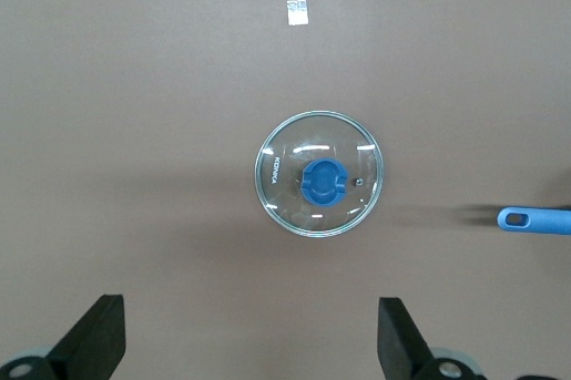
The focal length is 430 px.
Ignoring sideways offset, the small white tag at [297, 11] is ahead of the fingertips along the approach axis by 40.2 cm.
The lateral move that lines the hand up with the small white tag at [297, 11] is 3.1 cm to the right.
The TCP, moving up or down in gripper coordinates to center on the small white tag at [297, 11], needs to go 19.6 cm up.
